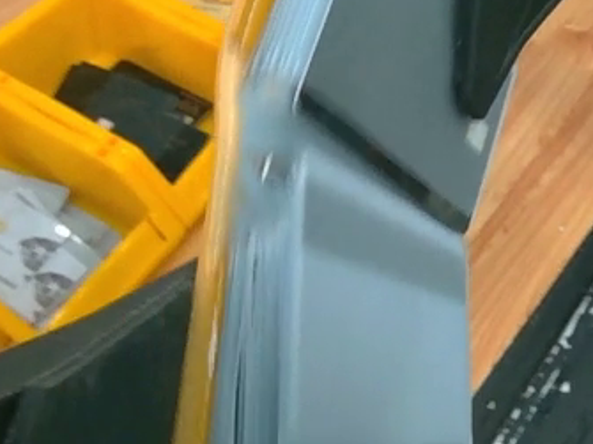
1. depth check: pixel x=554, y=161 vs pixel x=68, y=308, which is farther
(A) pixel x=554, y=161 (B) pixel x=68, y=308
A
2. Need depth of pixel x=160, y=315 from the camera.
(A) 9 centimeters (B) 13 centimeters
B
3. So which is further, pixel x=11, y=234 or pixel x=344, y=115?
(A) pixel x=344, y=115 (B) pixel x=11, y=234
B
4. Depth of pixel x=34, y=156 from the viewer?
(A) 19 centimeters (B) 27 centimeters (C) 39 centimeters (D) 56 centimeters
D
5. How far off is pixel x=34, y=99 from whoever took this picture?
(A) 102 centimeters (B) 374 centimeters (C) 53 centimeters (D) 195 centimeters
C
